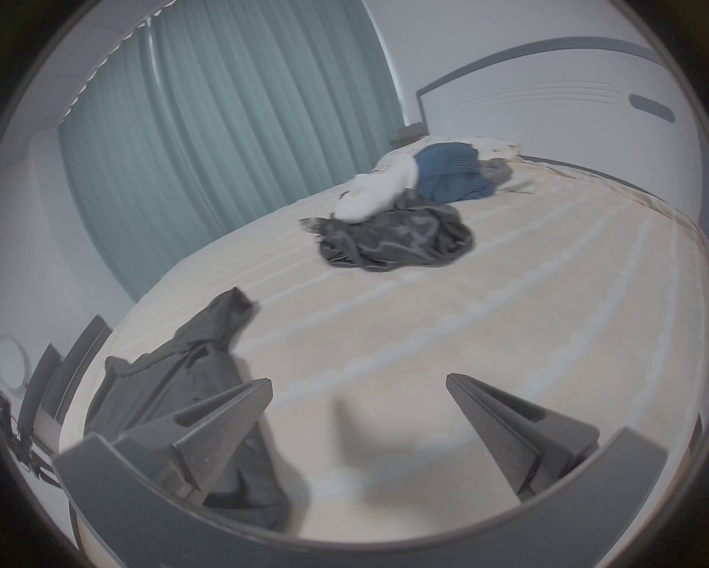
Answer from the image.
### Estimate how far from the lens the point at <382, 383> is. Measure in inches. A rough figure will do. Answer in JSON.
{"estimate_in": 5}

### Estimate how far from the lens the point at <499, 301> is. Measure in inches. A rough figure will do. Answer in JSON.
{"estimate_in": 6}

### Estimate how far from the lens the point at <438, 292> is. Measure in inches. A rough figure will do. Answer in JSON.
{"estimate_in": 7}

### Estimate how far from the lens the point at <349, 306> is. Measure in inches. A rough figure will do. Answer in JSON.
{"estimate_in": 8}

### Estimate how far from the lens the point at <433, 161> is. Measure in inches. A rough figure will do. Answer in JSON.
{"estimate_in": 12}

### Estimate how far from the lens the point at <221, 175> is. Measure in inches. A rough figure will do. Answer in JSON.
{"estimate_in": 46}

